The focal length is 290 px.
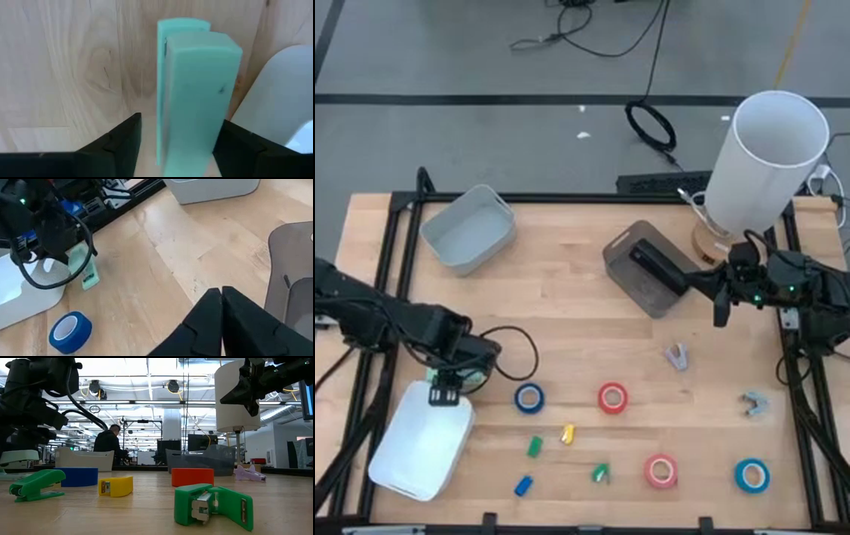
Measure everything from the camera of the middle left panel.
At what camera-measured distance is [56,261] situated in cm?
58.1

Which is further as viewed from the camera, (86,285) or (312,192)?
(86,285)

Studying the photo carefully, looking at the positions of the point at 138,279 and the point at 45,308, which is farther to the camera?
the point at 45,308

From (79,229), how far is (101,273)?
0.307ft

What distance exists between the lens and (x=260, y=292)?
351 mm

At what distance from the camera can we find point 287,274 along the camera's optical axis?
0.318 meters

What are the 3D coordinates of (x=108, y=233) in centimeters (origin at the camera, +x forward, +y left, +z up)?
(67.9, 11.0, 8.1)

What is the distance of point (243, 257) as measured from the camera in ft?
1.337

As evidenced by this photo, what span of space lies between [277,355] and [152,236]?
20.58 inches

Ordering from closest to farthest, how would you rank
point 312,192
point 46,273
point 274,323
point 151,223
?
point 274,323 < point 312,192 < point 46,273 < point 151,223

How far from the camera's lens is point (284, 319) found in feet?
1.010

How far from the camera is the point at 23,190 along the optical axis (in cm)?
41.3

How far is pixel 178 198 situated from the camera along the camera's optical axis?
586 millimetres

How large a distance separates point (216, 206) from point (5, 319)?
452 millimetres

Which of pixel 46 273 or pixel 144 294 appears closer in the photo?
pixel 144 294

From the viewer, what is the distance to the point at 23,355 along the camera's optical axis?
508 mm

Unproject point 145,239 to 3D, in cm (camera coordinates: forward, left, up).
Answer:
(58.0, 2.1, 5.7)

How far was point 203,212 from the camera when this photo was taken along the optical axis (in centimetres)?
54.4

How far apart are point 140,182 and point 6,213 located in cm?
40.7

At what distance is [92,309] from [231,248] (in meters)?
0.254

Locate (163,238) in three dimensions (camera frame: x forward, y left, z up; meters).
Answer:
(0.548, -0.015, 0.056)

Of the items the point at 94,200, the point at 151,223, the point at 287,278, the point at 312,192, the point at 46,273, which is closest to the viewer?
the point at 287,278

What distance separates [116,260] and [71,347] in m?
0.191
